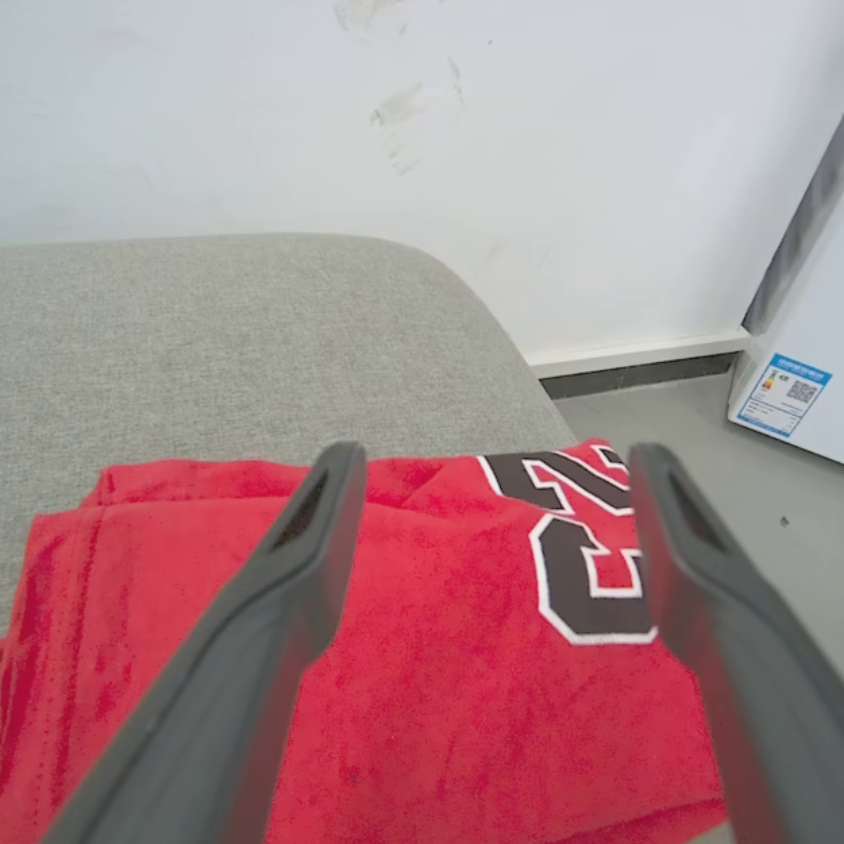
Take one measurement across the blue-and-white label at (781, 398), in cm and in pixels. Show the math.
Actual size ≈ 9.7 cm
Edges: (763, 428), (804, 364)
Size in the image = √((804 - 763)² + (428 - 364)²) = 76 px
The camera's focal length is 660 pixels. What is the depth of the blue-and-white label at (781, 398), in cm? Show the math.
Depth = focal length · actual size / size in the image = 660 · 9.7 / 76 = 84.2 cm
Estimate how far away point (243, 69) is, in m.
0.499
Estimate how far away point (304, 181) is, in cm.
57.2
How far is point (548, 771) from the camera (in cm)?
17.3
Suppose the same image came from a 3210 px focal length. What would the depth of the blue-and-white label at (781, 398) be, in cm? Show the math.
Depth = focal length · actual size / size in the image = 3210 · 9.7 / 76 = 409.7 cm
